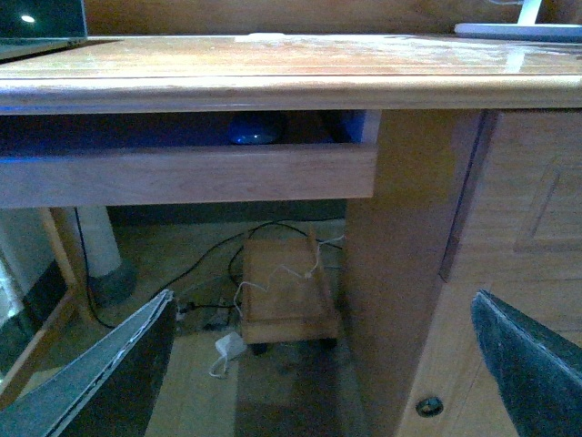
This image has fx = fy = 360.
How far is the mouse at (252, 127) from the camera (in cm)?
32.2
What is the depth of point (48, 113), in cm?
28.7
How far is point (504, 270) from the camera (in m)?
0.420
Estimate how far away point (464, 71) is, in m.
0.317
